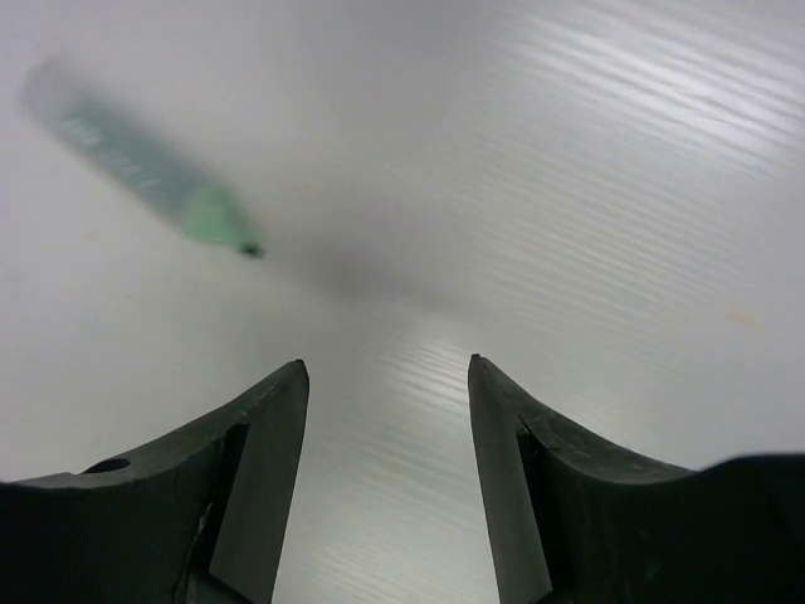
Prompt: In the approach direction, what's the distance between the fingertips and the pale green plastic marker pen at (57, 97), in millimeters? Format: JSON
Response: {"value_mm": 98}

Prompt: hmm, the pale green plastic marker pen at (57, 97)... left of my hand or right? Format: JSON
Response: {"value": "left"}

